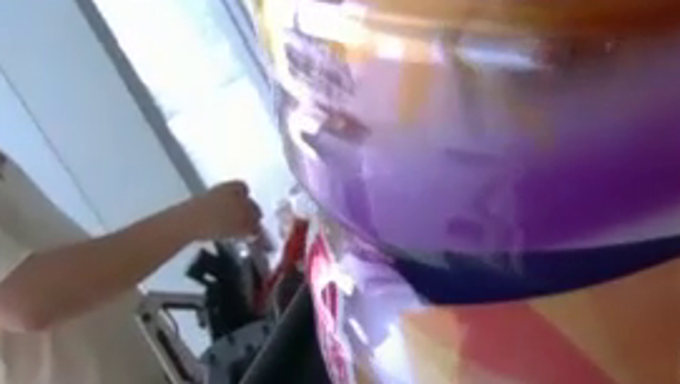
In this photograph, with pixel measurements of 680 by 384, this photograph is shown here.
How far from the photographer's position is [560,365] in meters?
0.062

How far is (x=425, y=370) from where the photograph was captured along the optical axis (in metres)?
0.069

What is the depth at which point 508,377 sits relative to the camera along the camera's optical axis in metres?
0.065

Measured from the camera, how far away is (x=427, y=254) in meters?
0.065

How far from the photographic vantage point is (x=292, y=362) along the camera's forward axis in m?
0.095

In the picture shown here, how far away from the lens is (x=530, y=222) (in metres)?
0.059

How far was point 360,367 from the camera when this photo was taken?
0.248ft

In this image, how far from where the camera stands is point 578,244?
5.9 centimetres

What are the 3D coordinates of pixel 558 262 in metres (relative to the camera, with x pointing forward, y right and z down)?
(0.060, 0.016, 0.005)

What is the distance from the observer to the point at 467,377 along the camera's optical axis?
6.7cm
